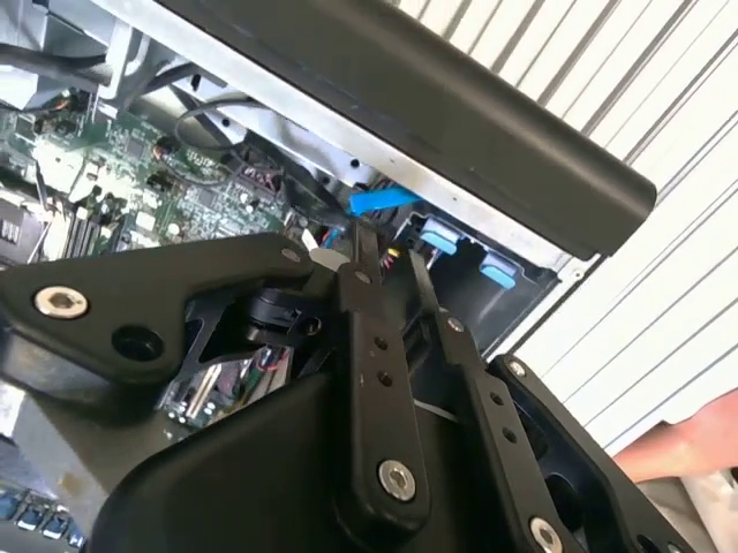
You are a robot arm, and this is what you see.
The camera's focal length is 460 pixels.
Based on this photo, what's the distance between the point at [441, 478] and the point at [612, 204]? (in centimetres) approximately 13.9 cm
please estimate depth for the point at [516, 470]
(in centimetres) approximately 7.7 cm
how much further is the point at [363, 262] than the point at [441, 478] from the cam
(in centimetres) approximately 5.8 cm
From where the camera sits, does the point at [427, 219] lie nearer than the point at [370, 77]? no
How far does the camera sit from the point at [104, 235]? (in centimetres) approximately 34.6 cm
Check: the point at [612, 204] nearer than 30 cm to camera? yes
